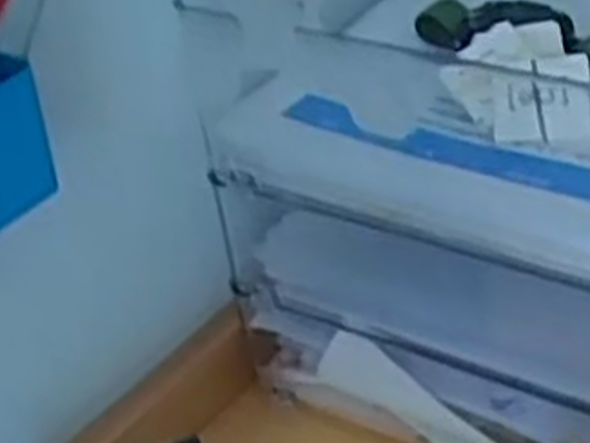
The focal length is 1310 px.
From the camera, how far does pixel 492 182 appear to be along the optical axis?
547 mm

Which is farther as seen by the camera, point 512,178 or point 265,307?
point 265,307

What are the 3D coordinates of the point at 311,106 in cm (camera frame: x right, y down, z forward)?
(0.8, -5.4, 61.2)

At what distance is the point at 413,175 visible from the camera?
561 millimetres

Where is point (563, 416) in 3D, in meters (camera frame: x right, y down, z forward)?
(0.116, 0.084, 0.569)

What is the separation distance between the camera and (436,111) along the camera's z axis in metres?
0.59

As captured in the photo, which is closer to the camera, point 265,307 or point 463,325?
point 463,325

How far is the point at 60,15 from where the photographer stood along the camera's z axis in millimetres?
631

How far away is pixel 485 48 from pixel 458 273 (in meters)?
0.12

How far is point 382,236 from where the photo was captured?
1.876ft

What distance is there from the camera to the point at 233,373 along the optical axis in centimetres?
68.3

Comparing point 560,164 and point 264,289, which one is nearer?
point 560,164

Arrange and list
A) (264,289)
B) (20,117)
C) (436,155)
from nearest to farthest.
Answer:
(20,117) → (436,155) → (264,289)

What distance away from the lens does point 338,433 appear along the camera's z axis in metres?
0.65

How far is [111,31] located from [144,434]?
0.675ft

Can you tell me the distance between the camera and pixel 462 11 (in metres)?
0.66

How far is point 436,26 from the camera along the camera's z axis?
65.5 cm

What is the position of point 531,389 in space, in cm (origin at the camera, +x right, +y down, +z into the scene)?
(10.2, 7.2, 56.6)

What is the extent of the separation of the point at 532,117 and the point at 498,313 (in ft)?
0.29

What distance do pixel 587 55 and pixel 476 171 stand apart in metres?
0.09

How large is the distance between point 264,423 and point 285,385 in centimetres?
2.2

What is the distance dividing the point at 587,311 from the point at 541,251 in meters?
0.03

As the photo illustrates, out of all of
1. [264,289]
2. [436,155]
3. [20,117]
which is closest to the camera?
[20,117]
